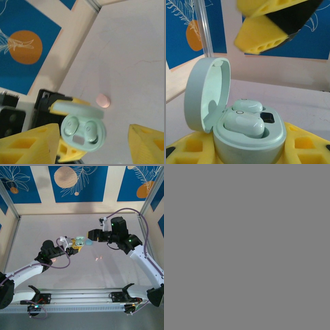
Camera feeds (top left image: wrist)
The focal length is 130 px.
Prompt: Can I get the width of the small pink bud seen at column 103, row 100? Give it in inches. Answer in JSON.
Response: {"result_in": 2.2}

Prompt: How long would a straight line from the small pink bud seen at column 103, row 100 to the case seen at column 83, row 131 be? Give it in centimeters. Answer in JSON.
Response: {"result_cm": 33.2}

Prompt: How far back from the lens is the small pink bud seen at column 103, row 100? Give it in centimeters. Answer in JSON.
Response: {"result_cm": 48.3}

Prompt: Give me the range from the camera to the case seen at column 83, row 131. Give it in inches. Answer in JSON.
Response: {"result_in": 6.1}

